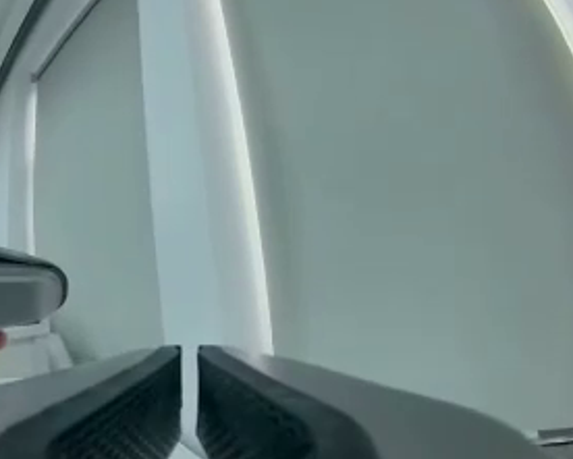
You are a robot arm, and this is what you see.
Pixel <341, 266> is how far from pixel <258, 204> (centimetres)? Round it.
Answer:
25
Would you say pixel <90, 410> sits under 10 cm away from the camera?
Answer:
Yes.
Depth reading at pixel <214, 125> (centimetres)? Round it.
Answer:
72
Tell me the distance from the camera to pixel <364, 266>. (Unit: centimetres) Round it.
Answer:
67
Can you tell how far pixel <339, 138> is from the camera (centimetres)? Round it.
Answer:
68
Length of the straight line joining pixel <364, 266> and pixel <277, 275> (centimetres)? Round it.
Answer:
21
Could you check if pixel <341, 266> is closer to the camera than 30 cm?
Answer:
No.
Depth of pixel <277, 275> from the viewer (centimetres)? Round it.
Answer:
78
